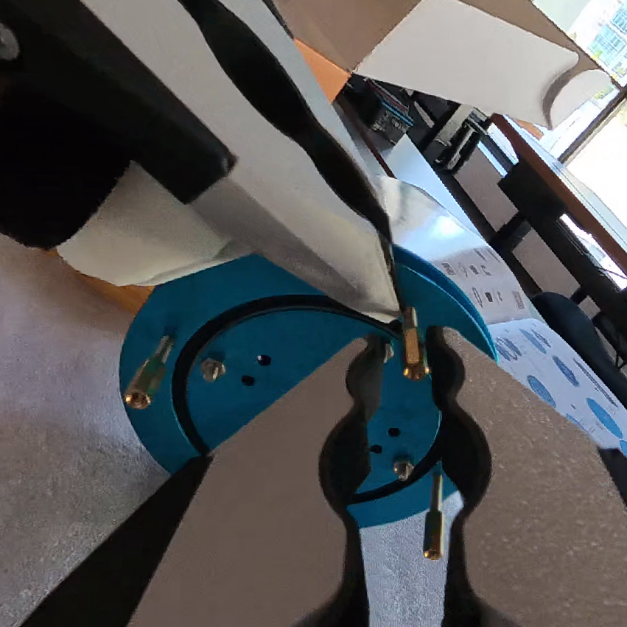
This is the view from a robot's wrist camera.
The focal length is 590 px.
* **camera range to the spot at pixel <603, 48> (cm):** 384.9
* **the spot at pixel <559, 366> distance from viewpoint (cm):** 56.4
* **dist the spot at pixel <559, 366> to the spot at pixel <113, 370> (cm):** 45.6
* **the spot at pixel <505, 313> distance to camera (cm):** 60.0
* **distance from camera to the spot at pixel <23, 2> (cm):** 9.8
